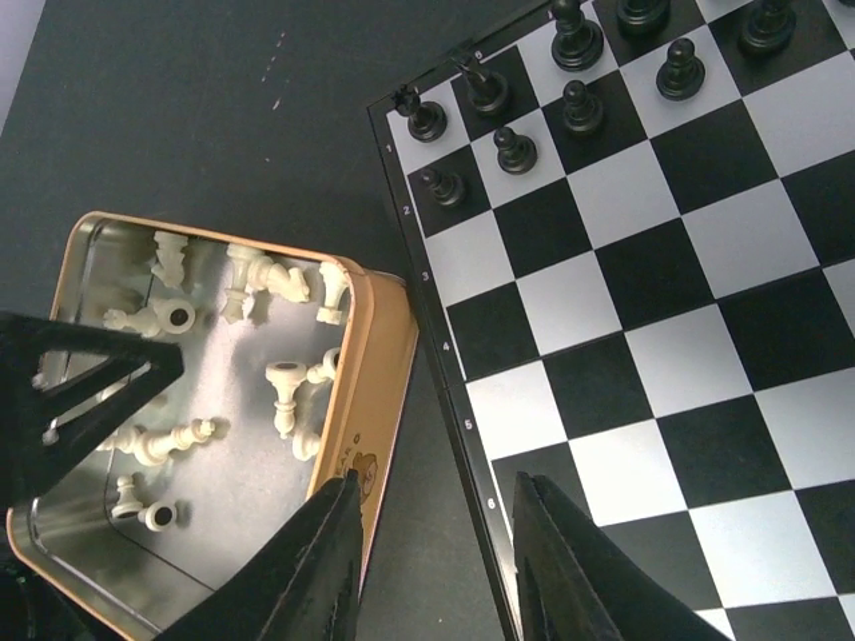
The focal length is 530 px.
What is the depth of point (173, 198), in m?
0.321
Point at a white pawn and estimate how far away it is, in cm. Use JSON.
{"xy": [286, 377], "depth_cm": 25.1}
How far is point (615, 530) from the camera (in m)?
0.184
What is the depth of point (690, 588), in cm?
17.2
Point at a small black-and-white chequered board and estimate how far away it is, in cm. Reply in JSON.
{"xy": [636, 303], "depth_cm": 18.8}
